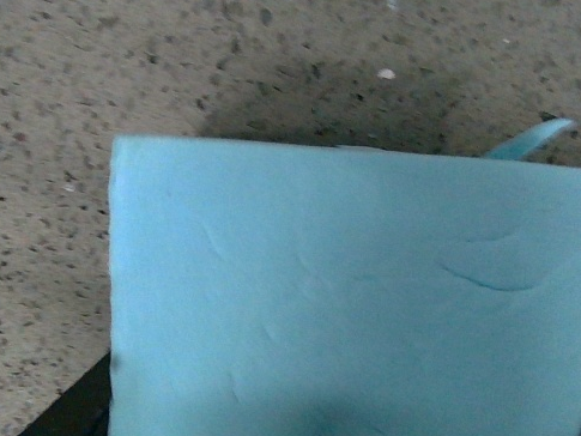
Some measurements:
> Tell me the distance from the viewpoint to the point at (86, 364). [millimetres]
120 millimetres.
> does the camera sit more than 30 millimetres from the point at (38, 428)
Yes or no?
Yes.
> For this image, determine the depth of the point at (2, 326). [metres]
0.12 metres.
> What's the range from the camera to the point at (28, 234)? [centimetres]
12 centimetres.
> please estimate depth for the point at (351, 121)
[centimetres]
11 centimetres.
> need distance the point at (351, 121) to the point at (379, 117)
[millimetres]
6 millimetres.
